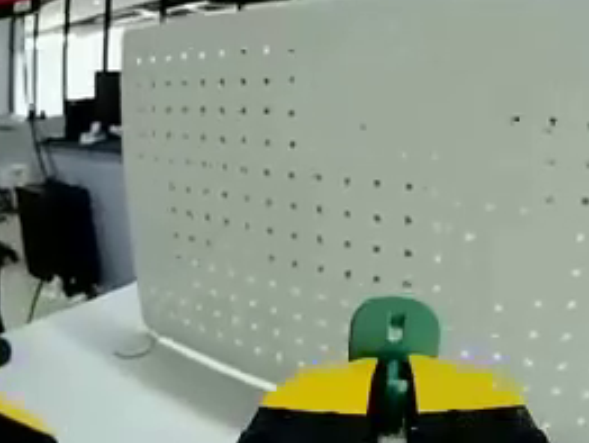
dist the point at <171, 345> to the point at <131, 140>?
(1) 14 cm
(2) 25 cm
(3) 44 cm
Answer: 2
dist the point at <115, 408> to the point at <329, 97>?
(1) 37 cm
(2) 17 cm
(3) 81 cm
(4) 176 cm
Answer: 1
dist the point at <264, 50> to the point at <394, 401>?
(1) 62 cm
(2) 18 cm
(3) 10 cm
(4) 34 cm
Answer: 4
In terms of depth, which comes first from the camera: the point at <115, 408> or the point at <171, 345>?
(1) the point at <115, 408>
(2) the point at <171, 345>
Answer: 1
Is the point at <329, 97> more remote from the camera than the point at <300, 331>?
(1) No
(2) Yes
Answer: 1
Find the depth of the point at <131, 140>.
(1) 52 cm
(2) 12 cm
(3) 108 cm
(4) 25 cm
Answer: 1
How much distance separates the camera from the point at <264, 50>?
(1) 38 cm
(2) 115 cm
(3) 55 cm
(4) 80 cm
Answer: 1
